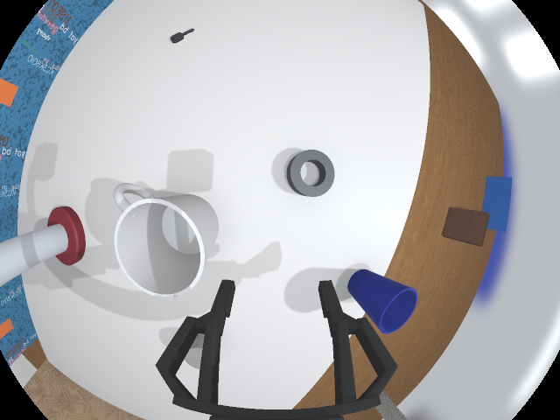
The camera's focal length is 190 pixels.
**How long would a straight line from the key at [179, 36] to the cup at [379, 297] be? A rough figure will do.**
They're about 447 mm apart.

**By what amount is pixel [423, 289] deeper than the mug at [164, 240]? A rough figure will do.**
The gap is 1330 mm.

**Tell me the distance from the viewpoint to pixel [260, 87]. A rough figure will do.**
Roughly 216 mm.

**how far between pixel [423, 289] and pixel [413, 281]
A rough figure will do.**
~290 mm

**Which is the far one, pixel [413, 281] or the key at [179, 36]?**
Pixel [413, 281] is the farther one.

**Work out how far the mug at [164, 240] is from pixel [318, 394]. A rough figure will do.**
My estimate is 2396 mm.

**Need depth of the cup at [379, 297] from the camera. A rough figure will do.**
Depth: 196 mm.

